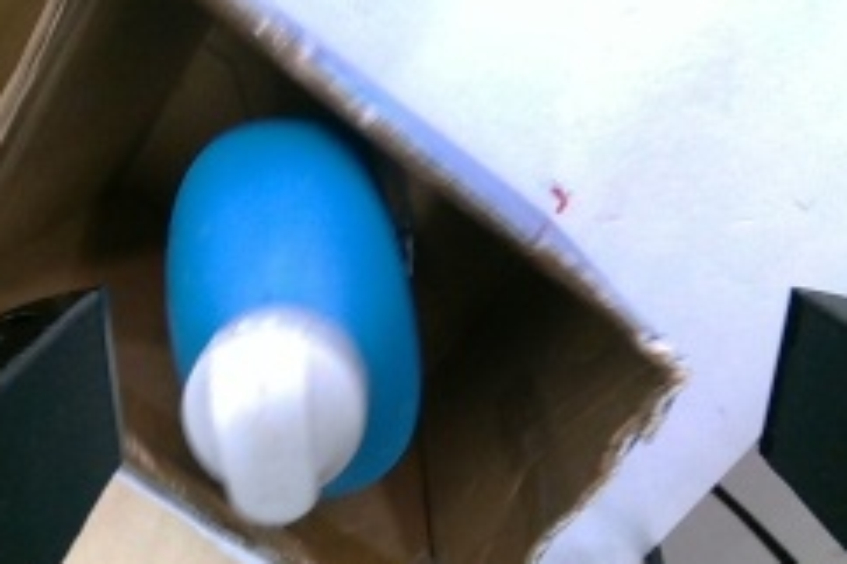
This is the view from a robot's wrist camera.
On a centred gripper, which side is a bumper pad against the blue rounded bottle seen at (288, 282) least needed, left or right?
Right
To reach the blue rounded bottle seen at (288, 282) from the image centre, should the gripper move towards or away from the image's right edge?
Away from
